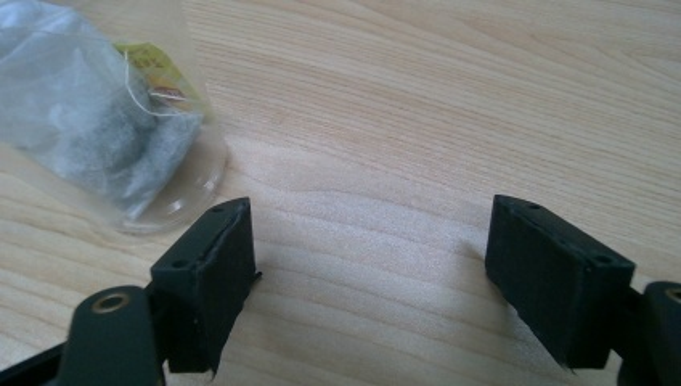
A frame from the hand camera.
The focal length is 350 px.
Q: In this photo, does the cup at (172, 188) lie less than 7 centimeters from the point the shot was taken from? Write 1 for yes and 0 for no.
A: 0
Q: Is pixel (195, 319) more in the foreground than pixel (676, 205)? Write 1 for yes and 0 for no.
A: 1
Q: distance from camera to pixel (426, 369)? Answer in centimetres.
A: The picture puts pixel (426, 369) at a depth of 9.1 centimeters.
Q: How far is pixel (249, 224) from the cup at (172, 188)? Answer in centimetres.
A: The estimated distance from the cup at (172, 188) to pixel (249, 224) is 4.4 centimeters.
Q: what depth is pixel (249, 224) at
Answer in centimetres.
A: The picture puts pixel (249, 224) at a depth of 8.8 centimeters.
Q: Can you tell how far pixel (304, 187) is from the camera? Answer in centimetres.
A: The camera sees pixel (304, 187) at a depth of 11.9 centimeters.
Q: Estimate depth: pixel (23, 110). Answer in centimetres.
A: The picture puts pixel (23, 110) at a depth of 8.6 centimeters.
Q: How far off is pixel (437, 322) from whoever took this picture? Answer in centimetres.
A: Measured from the camera, pixel (437, 322) is 9.7 centimeters away.
